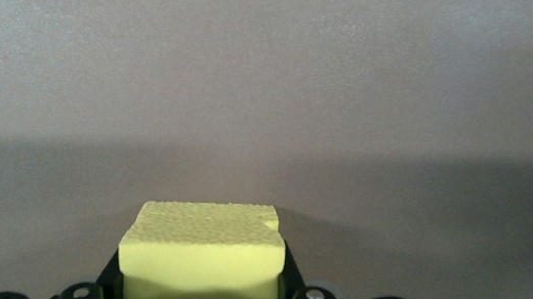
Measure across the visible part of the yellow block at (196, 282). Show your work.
Physical span: about 4.7 cm
Endpoints: (125, 281), (276, 285)
Span in pixels = sqrt((276 - 125)^2 + (285 - 281)^2) = 151 px
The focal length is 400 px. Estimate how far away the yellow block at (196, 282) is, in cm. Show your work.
Depth = focal length * physical span / span in pixels = 400 * 4.7 / 151 = 12.5 cm
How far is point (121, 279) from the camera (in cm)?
12.8
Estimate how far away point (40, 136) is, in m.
0.18
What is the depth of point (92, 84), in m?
0.18
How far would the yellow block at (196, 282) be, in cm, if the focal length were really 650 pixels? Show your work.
Depth = focal length * physical span / span in pixels = 650 * 4.7 / 151 = 20.2 cm
